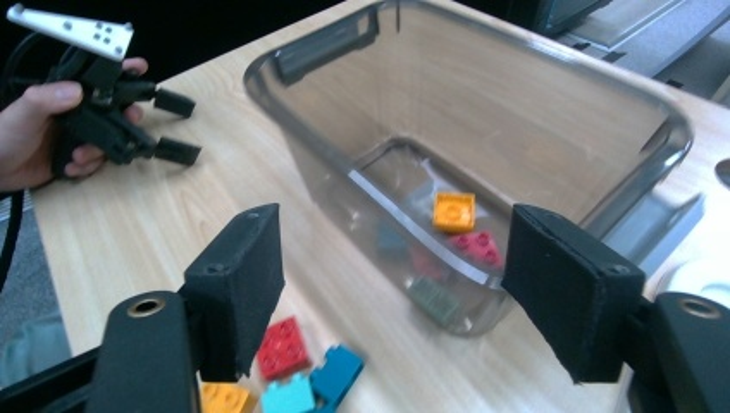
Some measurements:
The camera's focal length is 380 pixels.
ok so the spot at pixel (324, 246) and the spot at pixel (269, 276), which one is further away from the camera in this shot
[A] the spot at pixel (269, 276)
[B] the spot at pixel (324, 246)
B
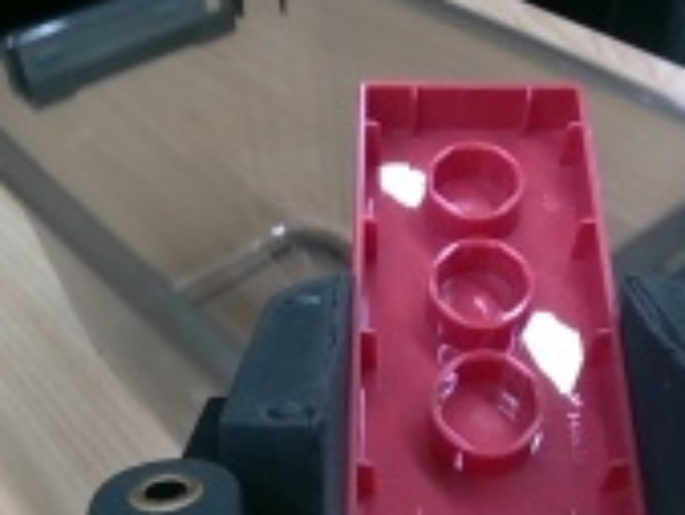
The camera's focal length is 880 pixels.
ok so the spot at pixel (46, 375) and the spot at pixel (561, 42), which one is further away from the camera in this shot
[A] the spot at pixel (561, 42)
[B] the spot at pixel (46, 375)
A
